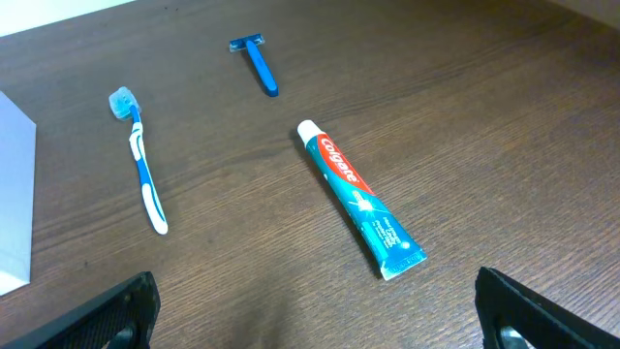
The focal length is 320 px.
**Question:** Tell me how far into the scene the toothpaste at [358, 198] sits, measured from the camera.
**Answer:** ~22.7 centimeters

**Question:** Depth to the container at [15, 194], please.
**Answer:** ~24.6 centimeters

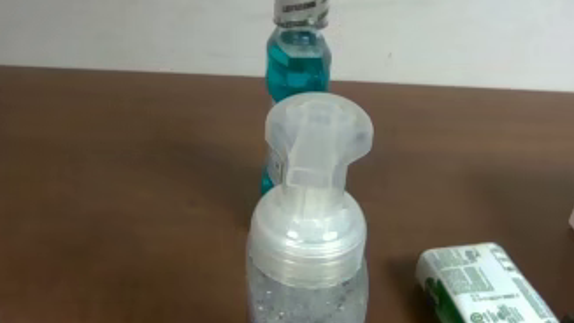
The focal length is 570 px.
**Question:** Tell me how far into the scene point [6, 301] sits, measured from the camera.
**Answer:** ~32.3 centimeters

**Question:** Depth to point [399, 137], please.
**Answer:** ~52.3 centimeters

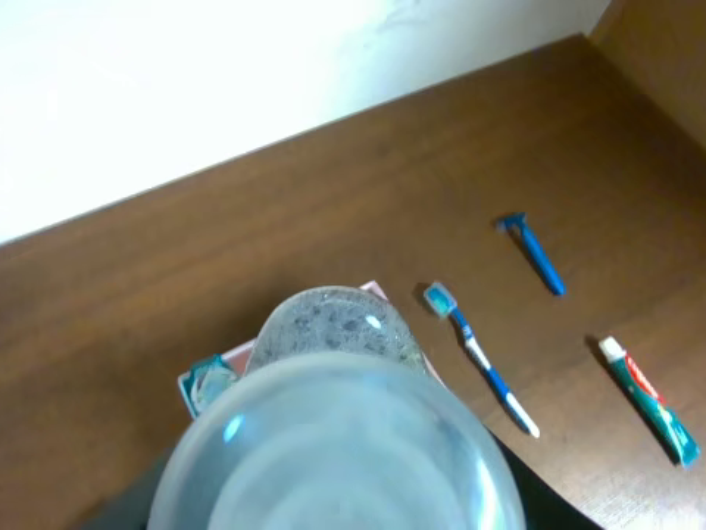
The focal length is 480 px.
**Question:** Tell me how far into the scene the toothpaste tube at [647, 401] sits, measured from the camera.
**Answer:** ~51.8 centimeters

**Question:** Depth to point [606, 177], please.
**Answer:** ~68.6 centimeters

